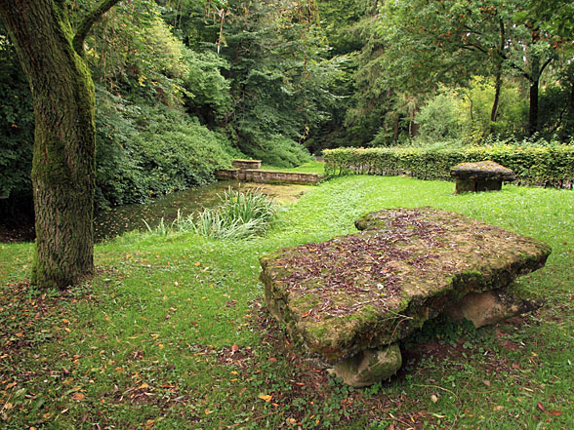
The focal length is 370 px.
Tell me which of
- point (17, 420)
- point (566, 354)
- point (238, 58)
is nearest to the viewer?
point (17, 420)

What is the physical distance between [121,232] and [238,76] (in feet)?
49.6

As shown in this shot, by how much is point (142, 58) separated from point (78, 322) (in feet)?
25.5

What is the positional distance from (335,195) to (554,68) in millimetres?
10546

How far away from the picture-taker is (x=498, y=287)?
3.17m

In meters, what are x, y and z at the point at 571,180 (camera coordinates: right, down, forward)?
(6.55, -0.79, 8.56)

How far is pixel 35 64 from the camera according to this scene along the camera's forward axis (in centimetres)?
340

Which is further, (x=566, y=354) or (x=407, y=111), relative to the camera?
(x=407, y=111)

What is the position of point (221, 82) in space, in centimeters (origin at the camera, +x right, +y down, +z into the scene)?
(-320, -645, 1799)

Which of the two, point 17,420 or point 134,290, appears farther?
point 134,290

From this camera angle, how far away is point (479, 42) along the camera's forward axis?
13.3 m

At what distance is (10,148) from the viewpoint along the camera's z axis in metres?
7.37

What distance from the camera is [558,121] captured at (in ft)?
48.8

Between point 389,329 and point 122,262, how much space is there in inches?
149

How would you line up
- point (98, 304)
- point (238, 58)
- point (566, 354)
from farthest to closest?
point (238, 58), point (98, 304), point (566, 354)

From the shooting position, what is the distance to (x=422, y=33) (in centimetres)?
1387

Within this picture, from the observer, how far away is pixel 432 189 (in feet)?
33.4

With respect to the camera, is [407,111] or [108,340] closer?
[108,340]

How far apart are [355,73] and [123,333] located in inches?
931

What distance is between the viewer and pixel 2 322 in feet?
11.0

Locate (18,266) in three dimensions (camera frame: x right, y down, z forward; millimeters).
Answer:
(-3380, 648, 4716)

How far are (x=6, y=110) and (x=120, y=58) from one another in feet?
8.69

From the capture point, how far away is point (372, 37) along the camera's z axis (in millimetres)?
22450
